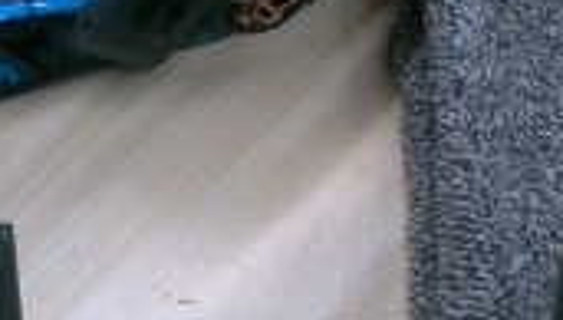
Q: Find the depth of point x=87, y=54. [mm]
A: Approximately 170 millimeters
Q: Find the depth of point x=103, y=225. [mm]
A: Approximately 162 millimeters
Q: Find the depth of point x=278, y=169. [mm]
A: Approximately 176 millimeters
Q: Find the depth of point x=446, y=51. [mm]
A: Approximately 171 millimeters
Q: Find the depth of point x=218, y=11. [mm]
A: Approximately 176 millimeters
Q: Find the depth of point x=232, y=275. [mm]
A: Approximately 160 millimeters
